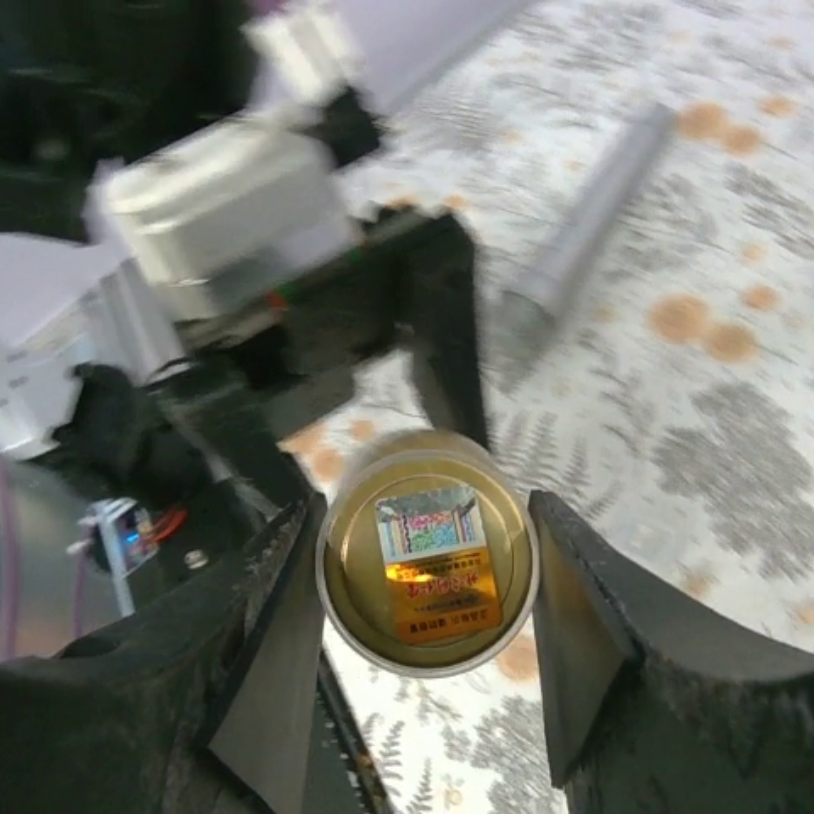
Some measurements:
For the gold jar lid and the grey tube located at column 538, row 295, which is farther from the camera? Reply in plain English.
The grey tube is the farther one.
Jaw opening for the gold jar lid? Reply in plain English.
Something like 38 millimeters.
